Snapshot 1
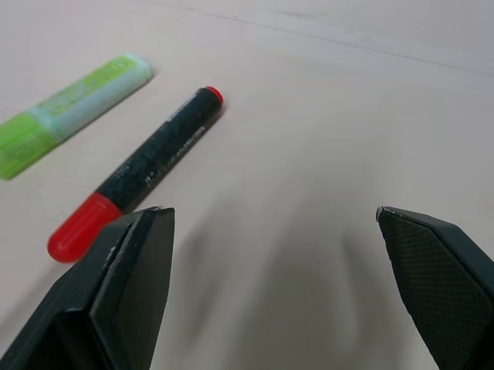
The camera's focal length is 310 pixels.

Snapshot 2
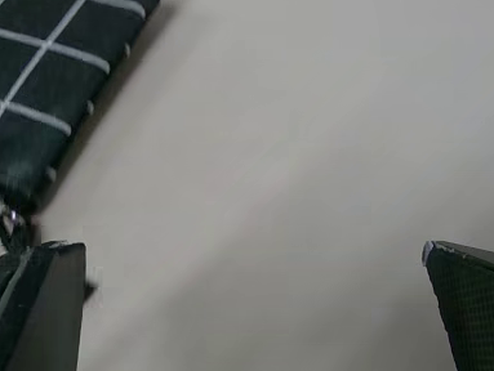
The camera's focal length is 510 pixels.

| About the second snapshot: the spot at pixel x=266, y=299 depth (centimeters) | 15.2 |
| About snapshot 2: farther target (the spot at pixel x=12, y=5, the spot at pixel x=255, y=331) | spot at pixel x=12, y=5 |
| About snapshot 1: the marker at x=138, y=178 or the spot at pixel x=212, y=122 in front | marker at x=138, y=178 |
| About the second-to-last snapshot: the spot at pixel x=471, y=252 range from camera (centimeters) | 6.6 |
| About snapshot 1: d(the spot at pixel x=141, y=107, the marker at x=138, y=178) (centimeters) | 6.2 |
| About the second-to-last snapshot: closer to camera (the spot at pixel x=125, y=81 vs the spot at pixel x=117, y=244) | spot at pixel x=117, y=244 |
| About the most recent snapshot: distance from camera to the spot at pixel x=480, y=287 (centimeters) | 8.6 |
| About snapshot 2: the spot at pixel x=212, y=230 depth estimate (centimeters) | 17.0 |
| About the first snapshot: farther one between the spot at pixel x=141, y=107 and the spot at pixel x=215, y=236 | spot at pixel x=141, y=107 |
